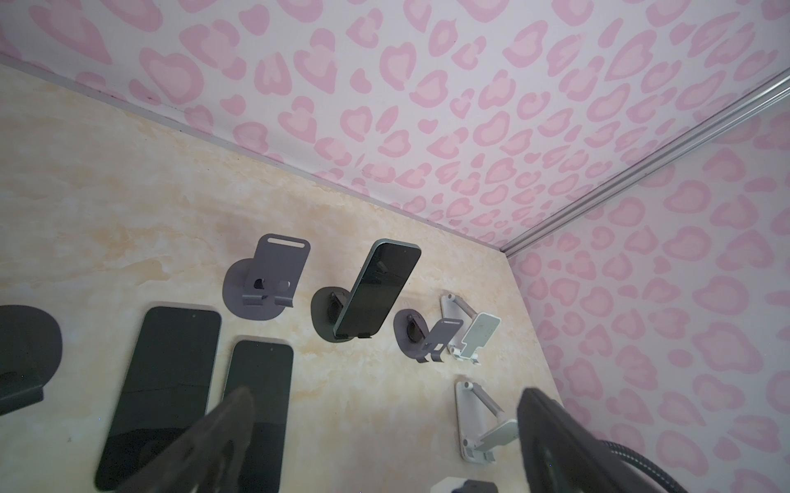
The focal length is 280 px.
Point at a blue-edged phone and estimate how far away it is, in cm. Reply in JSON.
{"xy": [393, 257], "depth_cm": 32.9}
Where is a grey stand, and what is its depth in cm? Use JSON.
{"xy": [261, 279], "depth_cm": 32.7}
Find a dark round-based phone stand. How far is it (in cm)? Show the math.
Location: (325, 305)
Edge pixels: (329, 286), (333, 342)
Apparent span = √((333 - 329)² + (342 - 286)²) = 56 px
Actual span ≈ 8.0 cm
Distance from the camera = focal length · actual span / apparent span = 280 · 8.0 / 56 = 40.0 cm
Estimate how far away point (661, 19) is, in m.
0.43
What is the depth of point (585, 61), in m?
0.46
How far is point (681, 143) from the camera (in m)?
0.61
